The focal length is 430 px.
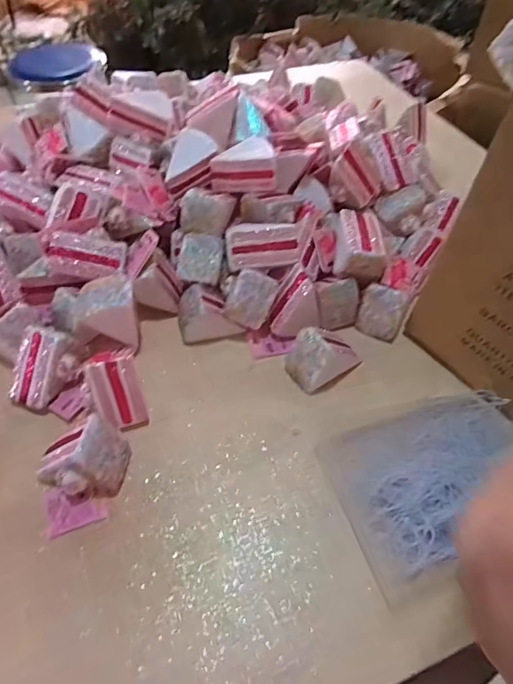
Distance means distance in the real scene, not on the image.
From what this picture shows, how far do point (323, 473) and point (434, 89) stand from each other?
213.5 centimetres

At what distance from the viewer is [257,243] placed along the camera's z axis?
543 mm

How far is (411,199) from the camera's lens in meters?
0.65

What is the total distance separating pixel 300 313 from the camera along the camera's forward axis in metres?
0.55

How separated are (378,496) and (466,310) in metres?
0.26

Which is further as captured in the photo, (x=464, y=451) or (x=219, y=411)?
(x=219, y=411)

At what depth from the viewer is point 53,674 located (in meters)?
0.53

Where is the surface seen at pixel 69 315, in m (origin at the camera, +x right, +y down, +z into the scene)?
(-0.233, -0.033, 0.535)

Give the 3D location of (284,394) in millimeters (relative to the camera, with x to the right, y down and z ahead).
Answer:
(34, 65, 531)

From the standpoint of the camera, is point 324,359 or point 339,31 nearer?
point 324,359

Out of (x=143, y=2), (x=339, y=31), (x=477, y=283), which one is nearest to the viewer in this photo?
(x=477, y=283)

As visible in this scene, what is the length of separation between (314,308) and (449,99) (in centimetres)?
144.3

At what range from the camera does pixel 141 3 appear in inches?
89.06

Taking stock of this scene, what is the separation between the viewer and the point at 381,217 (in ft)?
2.15

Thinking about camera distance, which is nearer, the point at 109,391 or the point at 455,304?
the point at 109,391

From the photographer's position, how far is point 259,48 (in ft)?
5.37

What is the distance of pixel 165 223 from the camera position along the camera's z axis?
1.965ft

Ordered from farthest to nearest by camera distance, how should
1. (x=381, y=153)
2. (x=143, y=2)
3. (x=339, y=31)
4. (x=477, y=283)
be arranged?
1. (x=143, y=2)
2. (x=339, y=31)
3. (x=381, y=153)
4. (x=477, y=283)

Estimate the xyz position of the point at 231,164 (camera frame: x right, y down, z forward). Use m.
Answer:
(-0.034, -0.239, 0.580)

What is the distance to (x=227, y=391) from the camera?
0.55m

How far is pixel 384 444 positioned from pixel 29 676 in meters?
0.50

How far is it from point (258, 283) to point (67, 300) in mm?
237

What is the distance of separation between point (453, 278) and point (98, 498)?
478mm
